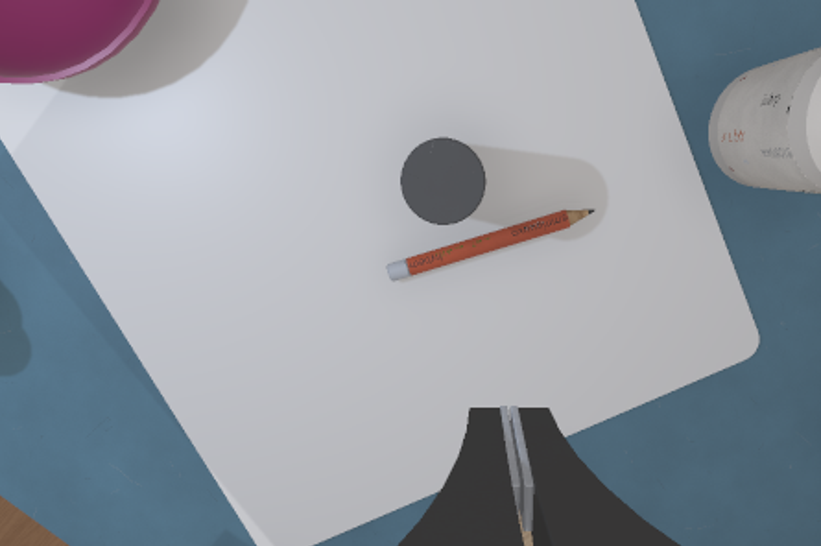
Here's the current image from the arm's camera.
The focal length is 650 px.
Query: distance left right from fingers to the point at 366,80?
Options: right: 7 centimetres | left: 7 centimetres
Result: left: 7 centimetres
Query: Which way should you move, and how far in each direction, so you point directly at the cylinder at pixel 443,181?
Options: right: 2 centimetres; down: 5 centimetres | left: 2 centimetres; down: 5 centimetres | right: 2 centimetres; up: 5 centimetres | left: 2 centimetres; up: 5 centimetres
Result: left: 2 centimetres; up: 5 centimetres
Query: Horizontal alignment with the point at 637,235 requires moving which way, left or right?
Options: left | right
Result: right
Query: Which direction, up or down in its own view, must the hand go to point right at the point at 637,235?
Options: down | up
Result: up
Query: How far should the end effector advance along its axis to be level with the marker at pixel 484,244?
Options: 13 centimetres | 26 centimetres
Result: 26 centimetres
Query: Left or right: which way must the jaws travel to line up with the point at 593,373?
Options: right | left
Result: right
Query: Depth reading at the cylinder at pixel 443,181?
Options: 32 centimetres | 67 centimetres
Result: 32 centimetres
